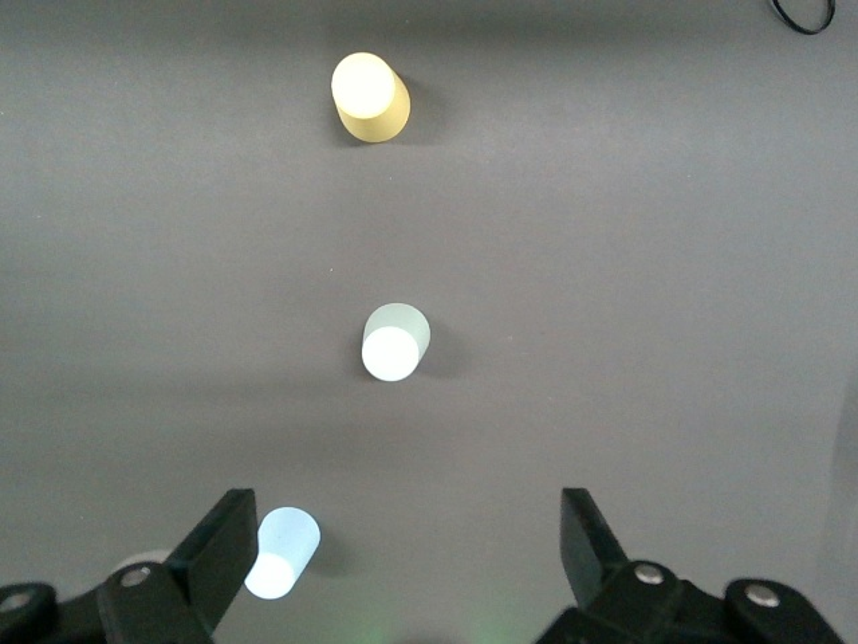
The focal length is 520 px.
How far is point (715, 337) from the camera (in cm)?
58.8
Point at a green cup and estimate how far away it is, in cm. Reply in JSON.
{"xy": [396, 342], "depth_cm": 49.8}
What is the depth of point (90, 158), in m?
0.559
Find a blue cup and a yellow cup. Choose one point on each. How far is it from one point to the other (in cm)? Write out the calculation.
Blue cup: pixel (283, 554), depth ≈ 56.9 cm
Yellow cup: pixel (368, 97), depth ≈ 46.4 cm
Offset in the image plane ≈ 47.0 cm
Depth offset = 56.9 - 46.4 = 10.5 cm
Total distance = √(offset in the image plane² + depth offset²) = √(47.0² + 10.5²) = 48.2 cm
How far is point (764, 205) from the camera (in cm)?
55.8
